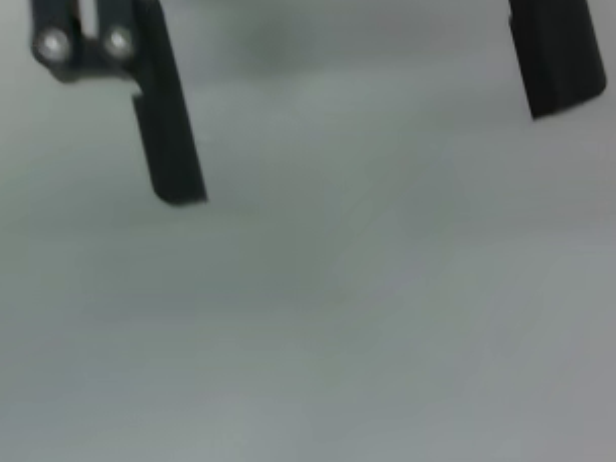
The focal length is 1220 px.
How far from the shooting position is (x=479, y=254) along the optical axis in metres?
0.261

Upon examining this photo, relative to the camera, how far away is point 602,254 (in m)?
0.259

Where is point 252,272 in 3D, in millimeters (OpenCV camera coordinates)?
(-12, 9, 264)

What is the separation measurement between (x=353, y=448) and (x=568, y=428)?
4.2 centimetres

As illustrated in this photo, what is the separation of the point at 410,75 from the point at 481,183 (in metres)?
0.030

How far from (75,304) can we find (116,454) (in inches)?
1.35

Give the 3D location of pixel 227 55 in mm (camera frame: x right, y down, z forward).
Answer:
(-18, -40, 282)

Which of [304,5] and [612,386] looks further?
[304,5]

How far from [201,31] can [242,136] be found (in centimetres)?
2.9

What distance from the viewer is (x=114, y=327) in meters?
0.263

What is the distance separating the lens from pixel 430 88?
0.275 meters

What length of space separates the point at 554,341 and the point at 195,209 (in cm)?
8.1

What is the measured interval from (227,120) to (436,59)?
0.048 meters

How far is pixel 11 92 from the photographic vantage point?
0.930ft

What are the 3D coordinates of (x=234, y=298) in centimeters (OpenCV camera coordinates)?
(-1.6, 1.5, 26.3)

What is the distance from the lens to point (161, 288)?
10.43 inches

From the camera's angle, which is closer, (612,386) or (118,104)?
(612,386)

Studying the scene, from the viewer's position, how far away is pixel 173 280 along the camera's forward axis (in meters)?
0.265

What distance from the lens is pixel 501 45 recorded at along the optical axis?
0.277 m

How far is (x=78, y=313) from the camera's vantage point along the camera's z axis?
0.265 meters
